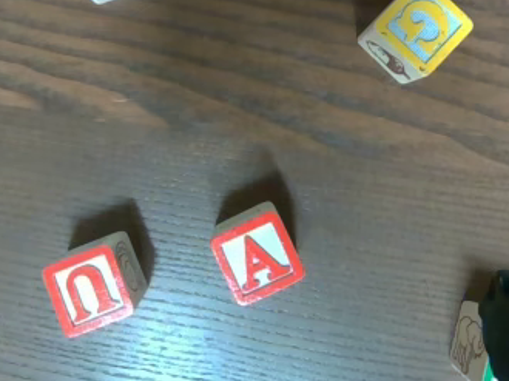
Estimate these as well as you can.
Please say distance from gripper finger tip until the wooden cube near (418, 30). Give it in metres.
Approx. 0.148 meters
